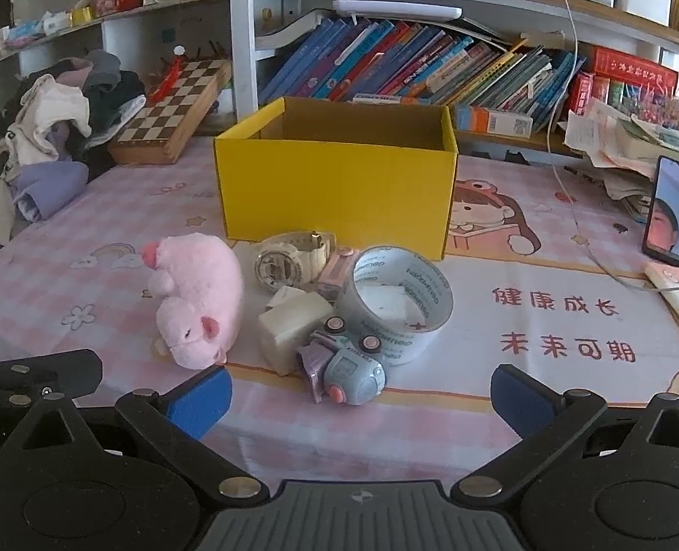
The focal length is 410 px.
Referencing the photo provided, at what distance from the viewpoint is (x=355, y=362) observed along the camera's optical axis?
0.839 ft

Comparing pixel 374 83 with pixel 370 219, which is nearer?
pixel 370 219

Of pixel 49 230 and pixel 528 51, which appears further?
pixel 528 51

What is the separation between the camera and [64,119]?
552mm

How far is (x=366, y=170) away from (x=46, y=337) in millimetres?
346

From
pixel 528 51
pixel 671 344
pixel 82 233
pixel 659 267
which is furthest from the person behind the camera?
pixel 528 51

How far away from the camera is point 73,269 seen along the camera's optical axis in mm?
403

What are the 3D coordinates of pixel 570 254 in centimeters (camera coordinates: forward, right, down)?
(42.5, 27.1, -2.4)

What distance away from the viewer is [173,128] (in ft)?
2.097

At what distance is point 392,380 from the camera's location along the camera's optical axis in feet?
0.948

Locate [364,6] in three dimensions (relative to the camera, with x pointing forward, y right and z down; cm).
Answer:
(55.9, 3.5, -43.6)

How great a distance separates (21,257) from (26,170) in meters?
0.207

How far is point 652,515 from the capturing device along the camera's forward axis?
39 millimetres

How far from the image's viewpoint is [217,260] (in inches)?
11.78

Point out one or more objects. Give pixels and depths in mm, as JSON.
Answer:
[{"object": "cream block", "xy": [291, 329], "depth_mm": 278}, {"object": "small grey-purple toy car", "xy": [349, 372], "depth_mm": 253}, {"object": "propped phone", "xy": [672, 210], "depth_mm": 418}, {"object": "open yellow cardboard box", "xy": [335, 191], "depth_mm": 387}, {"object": "cream wristwatch", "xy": [291, 260], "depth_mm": 350}, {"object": "pink plush pig", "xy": [198, 298], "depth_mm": 278}]

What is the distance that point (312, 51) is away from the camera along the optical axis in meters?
0.726

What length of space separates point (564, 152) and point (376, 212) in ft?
1.591

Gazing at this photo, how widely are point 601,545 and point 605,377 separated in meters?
0.305
